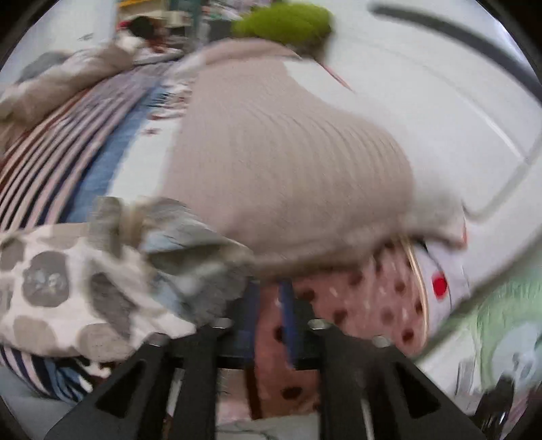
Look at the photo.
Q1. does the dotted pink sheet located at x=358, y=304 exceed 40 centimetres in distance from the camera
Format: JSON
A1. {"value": false}

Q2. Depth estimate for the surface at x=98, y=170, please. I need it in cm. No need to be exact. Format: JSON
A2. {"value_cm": 28}

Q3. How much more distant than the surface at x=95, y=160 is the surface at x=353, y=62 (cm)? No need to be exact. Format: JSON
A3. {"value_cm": 11}

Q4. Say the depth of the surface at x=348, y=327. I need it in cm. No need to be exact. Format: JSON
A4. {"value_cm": 18}

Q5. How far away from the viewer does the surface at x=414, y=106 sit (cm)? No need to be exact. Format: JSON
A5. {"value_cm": 28}

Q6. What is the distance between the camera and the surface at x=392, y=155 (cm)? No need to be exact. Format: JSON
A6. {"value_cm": 19}

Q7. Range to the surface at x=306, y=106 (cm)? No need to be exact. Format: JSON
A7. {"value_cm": 29}

